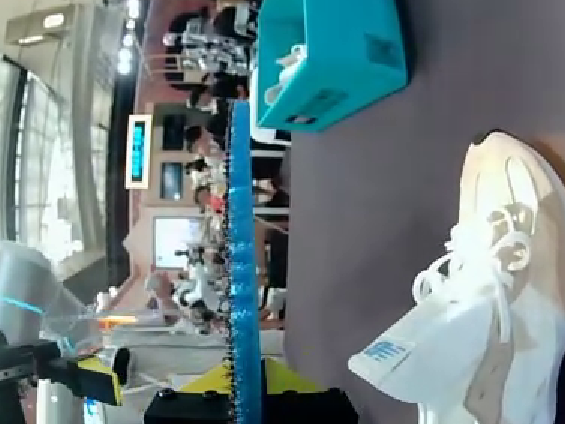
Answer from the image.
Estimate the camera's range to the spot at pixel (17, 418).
About 0.13 m
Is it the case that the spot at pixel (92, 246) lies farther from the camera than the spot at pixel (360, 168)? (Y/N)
Y
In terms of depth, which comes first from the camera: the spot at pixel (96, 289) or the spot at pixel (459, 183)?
The spot at pixel (459, 183)
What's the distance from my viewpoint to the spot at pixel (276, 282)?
About 2.80 m
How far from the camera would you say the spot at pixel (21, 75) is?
About 4.23 m
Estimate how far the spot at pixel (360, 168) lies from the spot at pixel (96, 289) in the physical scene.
About 7.00 m
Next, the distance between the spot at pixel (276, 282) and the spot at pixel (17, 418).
About 2.72 m
